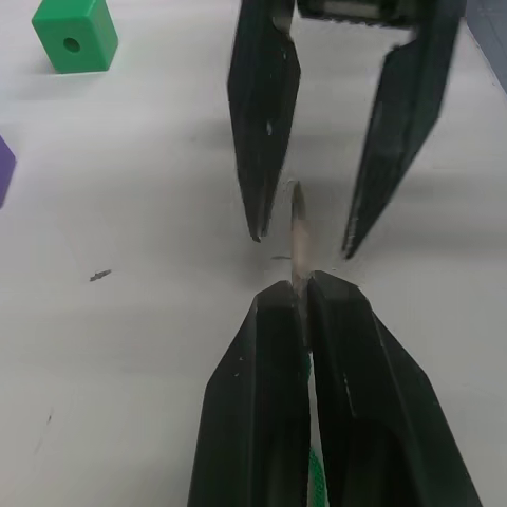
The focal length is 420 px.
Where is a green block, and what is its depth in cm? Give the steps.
Pixel: (75, 29)
Edges: (38, 36), (116, 36)
Apparent span = 116 - 38 = 78 px
True span ~ 3.9 cm
Distance = focal length * true span / apparent span = 420 * 3.9 / 78 = 21.0 cm
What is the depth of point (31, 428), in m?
0.110
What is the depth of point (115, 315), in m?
0.129
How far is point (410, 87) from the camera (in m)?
0.095
